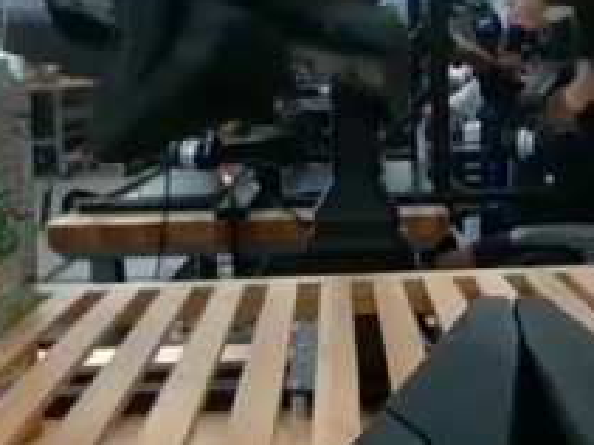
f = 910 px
Seen from the camera, the point at [271, 249] lies further off than the point at [344, 167] by about 107.2 centimetres.
The range from the camera to the point at [384, 297] is 46.0 centimetres.
The range from the camera to the point at [201, 35] is 39.0 centimetres.
As far as I can tell, the point at [353, 353] is 37.3 centimetres from the camera.
The point at [344, 167] and the point at [271, 249] are 107.9 centimetres apart.
Comparing the point at [263, 387] and the point at [592, 429], the smaller distance from the camera belongs to the point at [592, 429].
